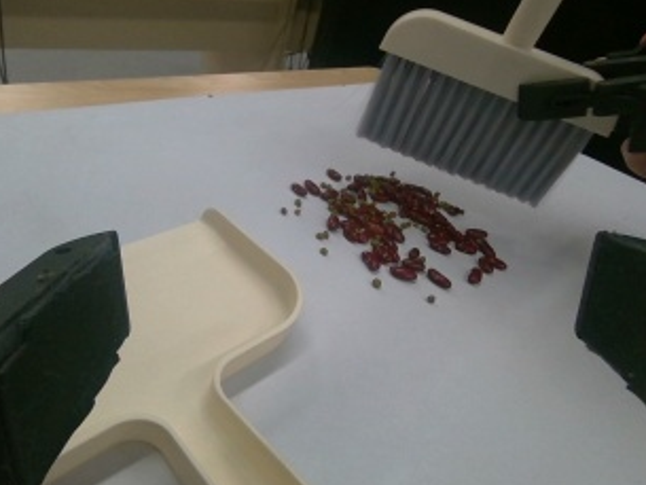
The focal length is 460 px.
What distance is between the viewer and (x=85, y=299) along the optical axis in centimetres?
7.3

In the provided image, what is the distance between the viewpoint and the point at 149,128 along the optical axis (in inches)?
14.54

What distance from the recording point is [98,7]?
133.9 centimetres

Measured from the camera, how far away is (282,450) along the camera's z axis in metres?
0.183

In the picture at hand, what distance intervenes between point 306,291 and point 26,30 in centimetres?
143.6

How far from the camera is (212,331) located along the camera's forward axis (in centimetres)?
21.9

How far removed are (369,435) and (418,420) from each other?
26 millimetres

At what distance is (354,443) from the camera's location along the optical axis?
193 millimetres

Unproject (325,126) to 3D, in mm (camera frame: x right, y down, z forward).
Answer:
(2, -118, 465)

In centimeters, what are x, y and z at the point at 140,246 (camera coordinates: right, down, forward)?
(-10.2, 0.2, 25.2)

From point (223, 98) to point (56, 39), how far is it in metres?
1.189

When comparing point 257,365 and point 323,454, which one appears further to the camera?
point 257,365

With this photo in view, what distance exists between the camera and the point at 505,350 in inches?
10.38

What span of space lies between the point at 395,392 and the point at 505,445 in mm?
54

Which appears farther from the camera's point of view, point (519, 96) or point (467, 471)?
point (519, 96)

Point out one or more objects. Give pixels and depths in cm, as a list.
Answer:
- beans (395, 227): 33.3 cm
- dustpan (181, 325): 21.6 cm

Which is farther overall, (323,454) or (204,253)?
(204,253)

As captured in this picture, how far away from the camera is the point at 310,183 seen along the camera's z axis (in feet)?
1.159
